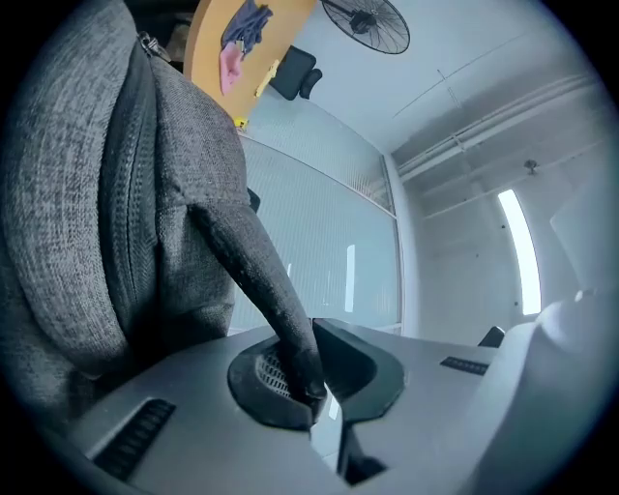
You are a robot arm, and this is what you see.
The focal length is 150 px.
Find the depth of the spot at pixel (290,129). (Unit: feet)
3.2
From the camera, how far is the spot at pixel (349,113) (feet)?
4.4
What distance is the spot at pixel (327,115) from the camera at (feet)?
4.3
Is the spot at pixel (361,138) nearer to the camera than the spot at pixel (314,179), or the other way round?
spot at pixel (314,179)
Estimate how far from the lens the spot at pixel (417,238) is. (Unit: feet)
5.5
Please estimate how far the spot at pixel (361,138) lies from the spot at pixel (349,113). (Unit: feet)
1.1
